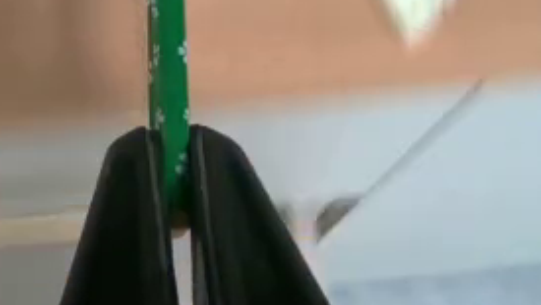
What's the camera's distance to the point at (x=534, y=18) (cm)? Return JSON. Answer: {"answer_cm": 26.0}
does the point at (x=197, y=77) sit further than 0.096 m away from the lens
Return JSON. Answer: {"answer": true}
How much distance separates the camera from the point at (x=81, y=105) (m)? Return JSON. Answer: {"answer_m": 0.217}
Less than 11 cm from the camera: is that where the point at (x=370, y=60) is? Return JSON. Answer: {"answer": false}
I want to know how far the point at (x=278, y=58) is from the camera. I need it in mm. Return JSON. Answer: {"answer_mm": 234}
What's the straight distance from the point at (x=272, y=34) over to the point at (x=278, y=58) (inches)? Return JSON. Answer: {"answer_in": 0.4}
